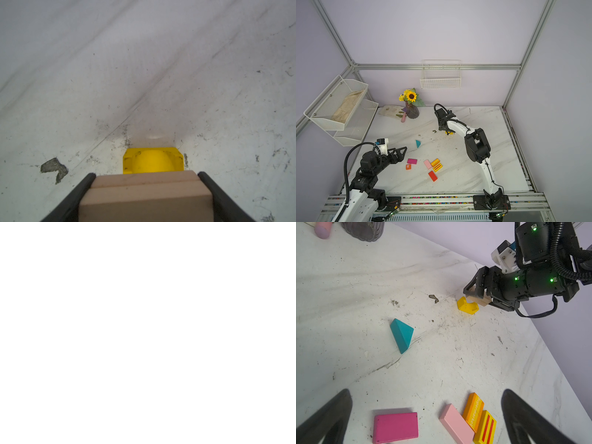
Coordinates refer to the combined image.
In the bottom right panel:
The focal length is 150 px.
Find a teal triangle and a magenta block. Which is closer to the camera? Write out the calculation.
Teal triangle: at (402, 335), depth ~ 26.6 cm
Magenta block: at (395, 427), depth ~ 20.5 cm
Depths: 20.5 < 26.6
Closer: magenta block
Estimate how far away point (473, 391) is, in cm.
32.2
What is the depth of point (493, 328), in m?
0.50
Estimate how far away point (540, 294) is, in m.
0.27
